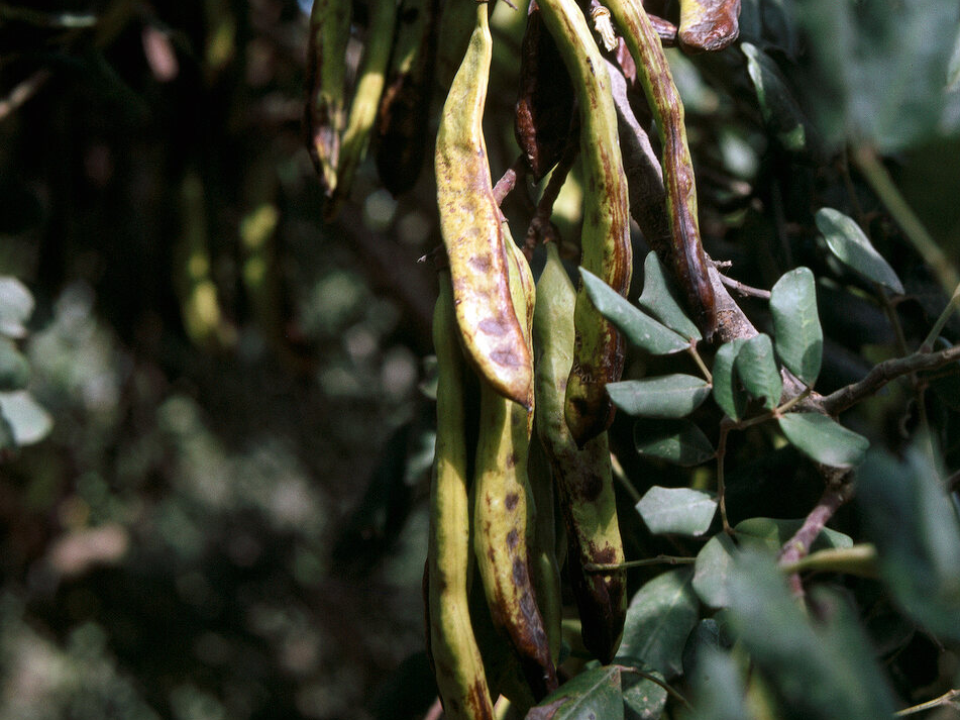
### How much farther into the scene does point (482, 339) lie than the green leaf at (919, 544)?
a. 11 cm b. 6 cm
a

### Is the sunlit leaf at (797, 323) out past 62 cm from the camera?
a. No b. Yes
a

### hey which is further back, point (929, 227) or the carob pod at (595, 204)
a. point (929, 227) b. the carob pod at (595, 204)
b

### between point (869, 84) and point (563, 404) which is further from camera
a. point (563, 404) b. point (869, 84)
a

